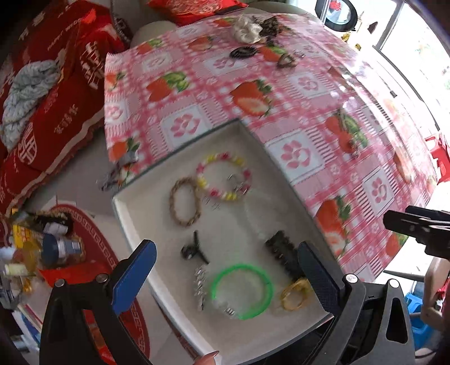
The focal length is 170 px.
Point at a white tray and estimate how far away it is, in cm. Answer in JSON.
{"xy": [146, 202], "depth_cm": 22.5}
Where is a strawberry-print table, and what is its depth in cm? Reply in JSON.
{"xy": [309, 93], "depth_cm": 26.3}
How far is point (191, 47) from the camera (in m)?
0.313
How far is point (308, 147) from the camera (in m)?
0.237
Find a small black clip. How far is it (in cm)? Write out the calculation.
Pixel: (194, 250)
Edges: (181, 255), (200, 248)
Apparent size = sqrt((200 - 181)**2 + (255 - 248)**2) = 20 px
True size ~ 2.3 cm
Depth = focal length * true size / apparent size = 170 * 2.3 / 20 = 19.5 cm
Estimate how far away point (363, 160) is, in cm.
22.9
